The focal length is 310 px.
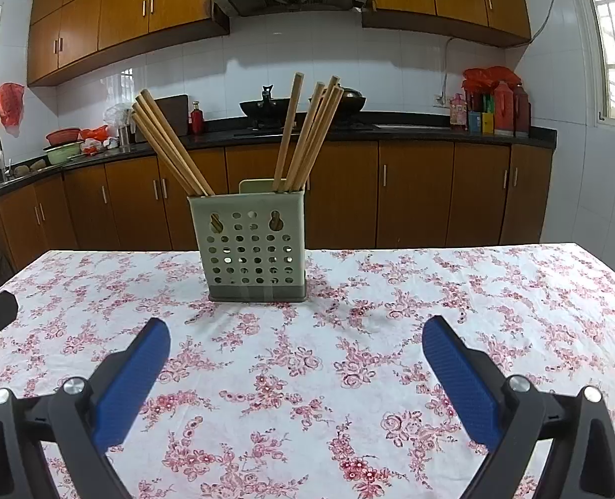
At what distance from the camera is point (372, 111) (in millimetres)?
1854

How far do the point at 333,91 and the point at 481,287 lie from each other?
0.34 meters

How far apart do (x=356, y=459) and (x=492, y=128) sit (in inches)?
81.44

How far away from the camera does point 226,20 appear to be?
152.3cm

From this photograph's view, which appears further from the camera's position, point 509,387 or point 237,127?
point 237,127

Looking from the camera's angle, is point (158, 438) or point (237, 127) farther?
point (237, 127)

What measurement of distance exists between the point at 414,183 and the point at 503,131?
790 millimetres

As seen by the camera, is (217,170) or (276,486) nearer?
(276,486)

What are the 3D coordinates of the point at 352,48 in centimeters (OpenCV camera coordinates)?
(30.6, -131.4, 167.8)

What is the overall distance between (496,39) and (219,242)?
228.2cm

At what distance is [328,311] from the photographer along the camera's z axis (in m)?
0.37

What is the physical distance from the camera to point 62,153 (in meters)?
1.62

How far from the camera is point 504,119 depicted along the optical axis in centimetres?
148.7

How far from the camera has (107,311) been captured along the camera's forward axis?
0.35 m

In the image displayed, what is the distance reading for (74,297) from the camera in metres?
0.38

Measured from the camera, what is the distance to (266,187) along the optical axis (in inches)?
14.69

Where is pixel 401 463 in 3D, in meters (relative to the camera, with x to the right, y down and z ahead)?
(0.071, 0.161, 0.180)

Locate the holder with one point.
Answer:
(255,247)
